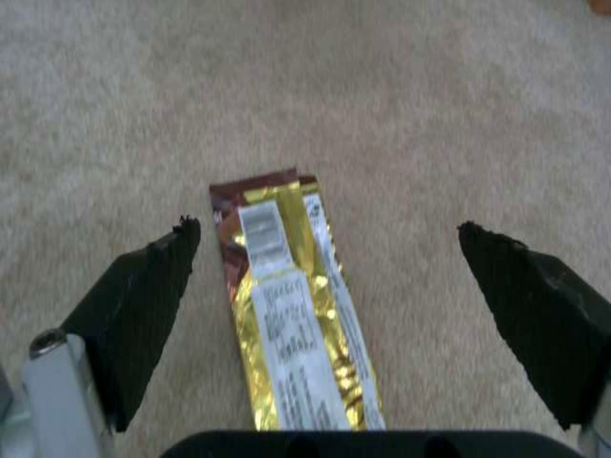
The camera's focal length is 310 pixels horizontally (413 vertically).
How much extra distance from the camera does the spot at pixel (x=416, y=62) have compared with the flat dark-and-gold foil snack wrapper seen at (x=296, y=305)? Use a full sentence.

In this image, the spot at pixel (x=416, y=62) is behind the flat dark-and-gold foil snack wrapper seen at (x=296, y=305) by roughly 6.4 inches.

